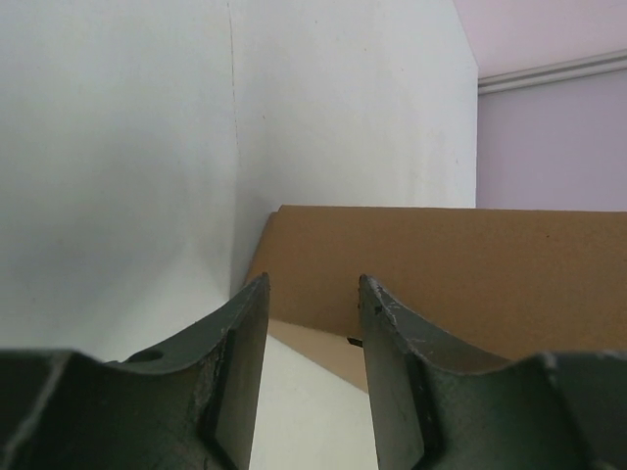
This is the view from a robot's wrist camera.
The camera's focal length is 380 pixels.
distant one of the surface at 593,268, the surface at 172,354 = surface at 593,268
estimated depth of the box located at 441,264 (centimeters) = 14.7
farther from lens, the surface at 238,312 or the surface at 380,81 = surface at 380,81
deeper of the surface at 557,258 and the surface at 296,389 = surface at 296,389
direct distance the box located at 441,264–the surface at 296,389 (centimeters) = 12.9
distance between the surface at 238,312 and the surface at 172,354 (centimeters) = 2.9
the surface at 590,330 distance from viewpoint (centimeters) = 11.5
